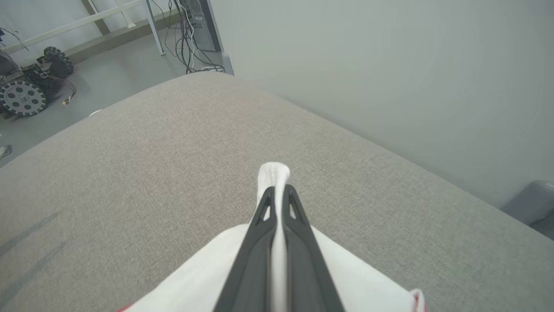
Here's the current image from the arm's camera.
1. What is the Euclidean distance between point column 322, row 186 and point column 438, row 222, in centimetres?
10.3 cm
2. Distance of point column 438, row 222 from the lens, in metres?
0.181 m
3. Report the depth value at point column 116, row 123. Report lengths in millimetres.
341 mm
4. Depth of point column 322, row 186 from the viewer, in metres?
0.212 m
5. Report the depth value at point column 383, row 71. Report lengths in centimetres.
43.8 cm
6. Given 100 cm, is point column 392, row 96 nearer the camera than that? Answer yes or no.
yes
